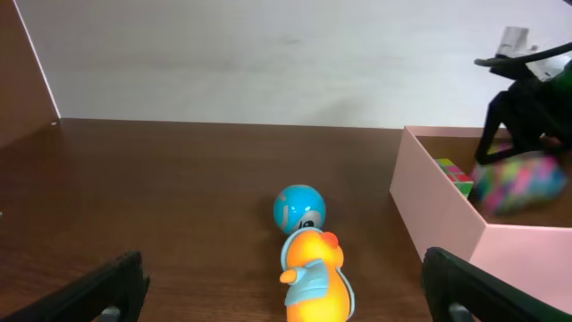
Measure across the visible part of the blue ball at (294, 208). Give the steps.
Physical span ≈ 5.7 cm
Endpoints: (274, 213), (324, 202)
Apparent span = √((324 − 274)² + (213 − 202)²) = 51 px
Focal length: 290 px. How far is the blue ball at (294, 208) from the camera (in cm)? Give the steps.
Depth = focal length × physical span / apparent span = 290 × 5.7 / 51 = 32.4 cm
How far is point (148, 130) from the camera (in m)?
0.609
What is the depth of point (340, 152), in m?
0.527
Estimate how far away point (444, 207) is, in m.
0.264
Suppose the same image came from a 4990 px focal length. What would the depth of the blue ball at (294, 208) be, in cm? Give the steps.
Depth = focal length × physical span / apparent span = 4990 × 5.7 / 51 = 557.7 cm
